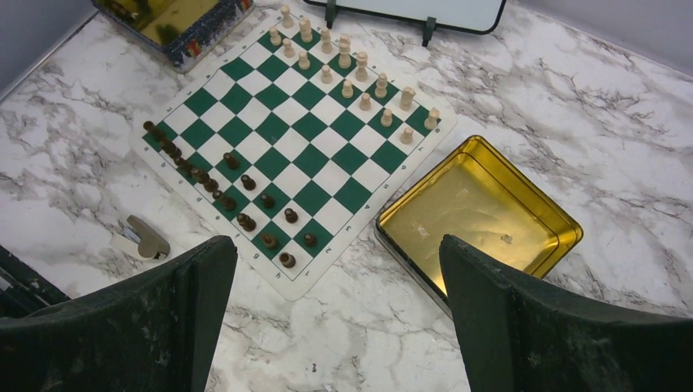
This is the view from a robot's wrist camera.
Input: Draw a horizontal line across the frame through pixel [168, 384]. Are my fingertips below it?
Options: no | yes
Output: no
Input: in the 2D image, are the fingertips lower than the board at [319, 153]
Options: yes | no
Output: yes
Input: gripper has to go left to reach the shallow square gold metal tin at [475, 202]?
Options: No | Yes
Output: No
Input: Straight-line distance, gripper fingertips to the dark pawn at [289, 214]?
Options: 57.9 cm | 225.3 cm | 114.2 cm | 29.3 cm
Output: 29.3 cm
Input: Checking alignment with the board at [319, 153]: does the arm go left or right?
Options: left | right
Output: left
